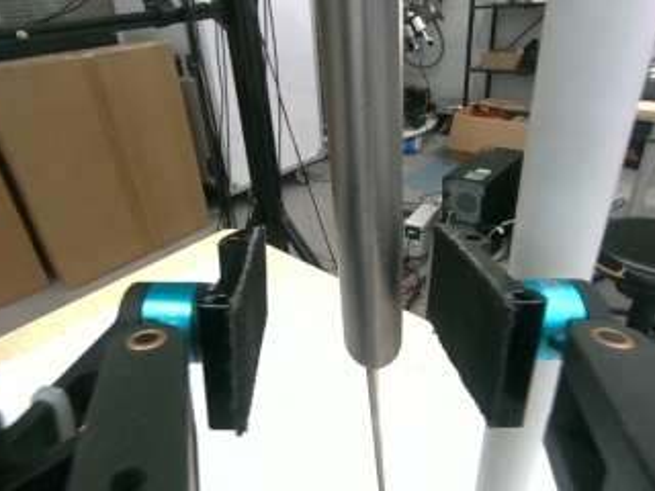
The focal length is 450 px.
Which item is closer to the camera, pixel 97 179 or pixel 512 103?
pixel 97 179

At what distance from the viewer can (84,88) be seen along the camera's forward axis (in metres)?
1.656

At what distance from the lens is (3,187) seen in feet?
5.365

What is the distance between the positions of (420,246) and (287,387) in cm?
141.9

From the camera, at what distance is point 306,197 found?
2.590 metres

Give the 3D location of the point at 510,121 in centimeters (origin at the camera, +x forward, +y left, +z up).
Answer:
(245.5, -98.7, 67.1)

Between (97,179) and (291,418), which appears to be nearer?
(291,418)

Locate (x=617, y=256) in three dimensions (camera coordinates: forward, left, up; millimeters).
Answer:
(987, -622, -24)

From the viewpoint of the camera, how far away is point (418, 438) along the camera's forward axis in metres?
0.419

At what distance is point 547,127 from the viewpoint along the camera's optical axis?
0.098 metres

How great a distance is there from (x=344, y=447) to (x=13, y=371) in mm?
427

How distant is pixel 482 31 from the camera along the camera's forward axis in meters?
3.129

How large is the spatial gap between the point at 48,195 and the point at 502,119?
229.9 centimetres

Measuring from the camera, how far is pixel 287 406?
1.512 ft

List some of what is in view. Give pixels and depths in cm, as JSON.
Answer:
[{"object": "white rack pole", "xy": [572, 193], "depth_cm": 10.1}]

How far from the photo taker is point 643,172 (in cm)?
165.6

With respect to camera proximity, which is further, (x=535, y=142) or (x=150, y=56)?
(x=150, y=56)

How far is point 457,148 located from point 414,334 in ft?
8.010
